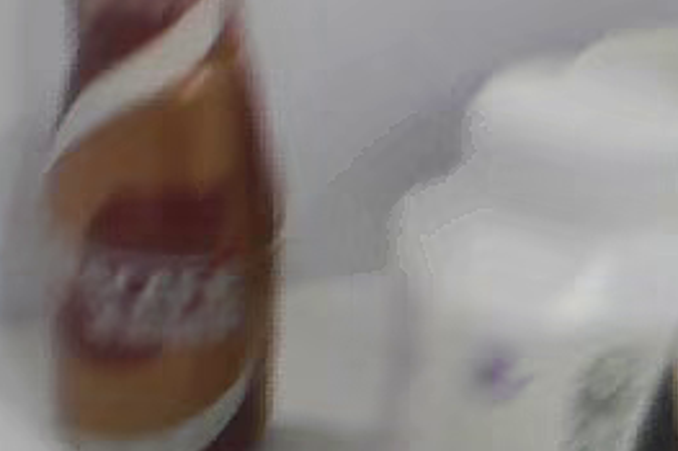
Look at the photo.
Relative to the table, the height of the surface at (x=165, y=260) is 65 mm.
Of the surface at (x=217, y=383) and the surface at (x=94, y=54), the surface at (x=94, y=54) is higher.
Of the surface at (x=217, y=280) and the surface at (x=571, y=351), the surface at (x=217, y=280) is lower.
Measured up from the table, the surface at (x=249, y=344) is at 39 mm.
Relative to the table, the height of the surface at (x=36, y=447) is 0 mm.
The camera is 194 mm above the table.
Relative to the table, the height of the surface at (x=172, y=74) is 104 mm.
